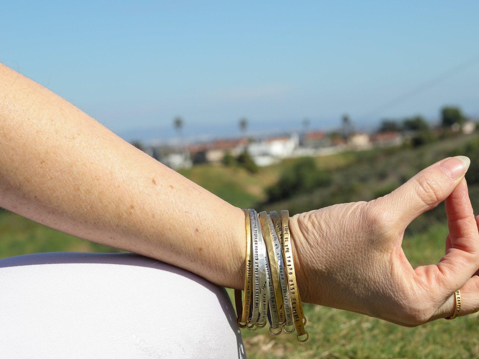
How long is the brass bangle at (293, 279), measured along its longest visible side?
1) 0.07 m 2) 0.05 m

1

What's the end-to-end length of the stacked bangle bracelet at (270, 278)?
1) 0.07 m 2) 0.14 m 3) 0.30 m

1

